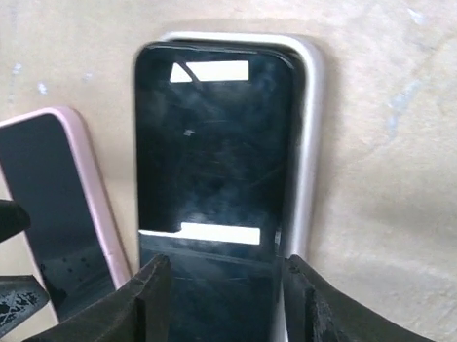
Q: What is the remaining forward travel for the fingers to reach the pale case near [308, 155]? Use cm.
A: About 4.0 centimeters along the axis.
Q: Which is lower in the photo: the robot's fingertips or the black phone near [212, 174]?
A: The robot's fingertips are lower in the photo.
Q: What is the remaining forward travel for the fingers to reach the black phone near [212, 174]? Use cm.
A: About 4.2 centimeters along the axis.
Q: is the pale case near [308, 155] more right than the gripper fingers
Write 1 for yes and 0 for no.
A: 1
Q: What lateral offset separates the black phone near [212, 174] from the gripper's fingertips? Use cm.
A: From here, 0.6 centimeters to the left.
